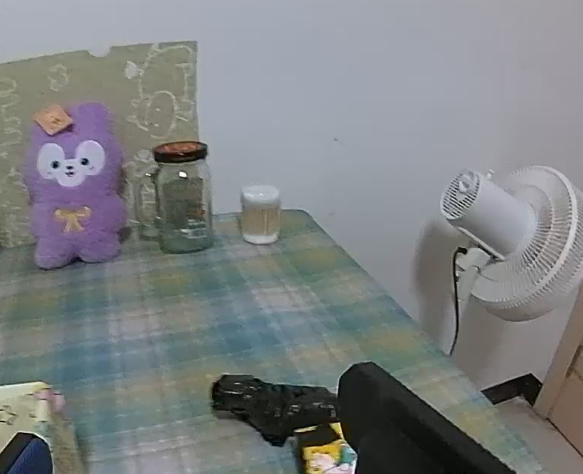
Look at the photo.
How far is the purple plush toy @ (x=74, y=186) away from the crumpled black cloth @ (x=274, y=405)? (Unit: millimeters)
About 396 mm
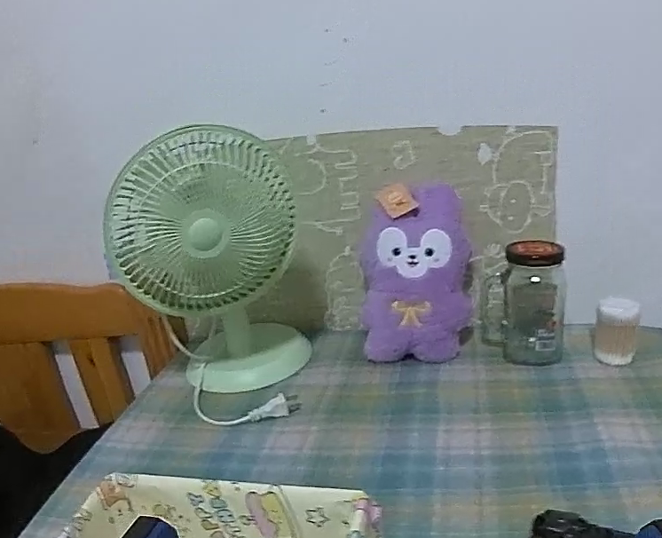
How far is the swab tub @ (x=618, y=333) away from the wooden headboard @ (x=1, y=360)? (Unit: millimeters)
About 1063 mm
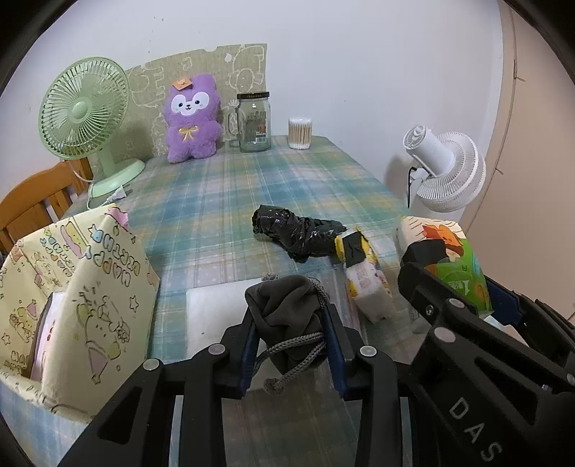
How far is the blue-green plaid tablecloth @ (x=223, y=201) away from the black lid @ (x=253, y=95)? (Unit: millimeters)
About 259 mm
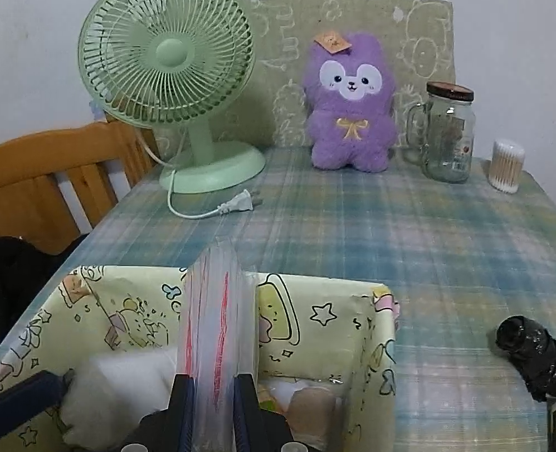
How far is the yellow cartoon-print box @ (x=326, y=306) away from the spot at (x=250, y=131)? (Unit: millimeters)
About 499 mm
